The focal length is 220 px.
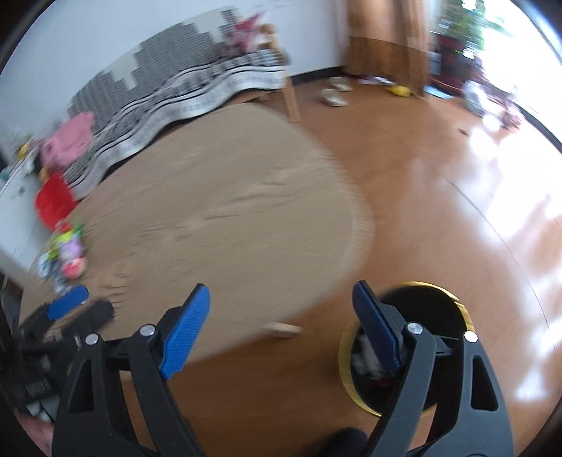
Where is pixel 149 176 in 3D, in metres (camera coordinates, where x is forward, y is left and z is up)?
(0.367, 0.268, 0.109)

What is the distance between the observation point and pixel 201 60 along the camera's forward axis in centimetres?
103.9

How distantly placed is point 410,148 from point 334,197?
0.946 meters

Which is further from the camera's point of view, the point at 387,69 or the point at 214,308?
the point at 387,69

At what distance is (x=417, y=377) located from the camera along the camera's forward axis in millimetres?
46

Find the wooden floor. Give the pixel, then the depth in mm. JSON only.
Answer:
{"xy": [439, 211], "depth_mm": 653}

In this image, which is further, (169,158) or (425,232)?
(425,232)

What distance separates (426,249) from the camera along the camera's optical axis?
0.592 m

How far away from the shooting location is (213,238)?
23.3cm

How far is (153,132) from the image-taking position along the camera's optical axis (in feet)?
2.806

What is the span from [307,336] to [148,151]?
656mm

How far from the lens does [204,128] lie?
428 millimetres

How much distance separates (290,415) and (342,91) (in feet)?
6.298

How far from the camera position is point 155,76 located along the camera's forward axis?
99.0 cm

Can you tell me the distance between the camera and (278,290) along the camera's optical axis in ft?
0.600

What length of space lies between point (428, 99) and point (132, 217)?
1920mm

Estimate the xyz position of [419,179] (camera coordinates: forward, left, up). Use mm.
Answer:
(756, -580, 216)

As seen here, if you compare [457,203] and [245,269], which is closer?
[245,269]
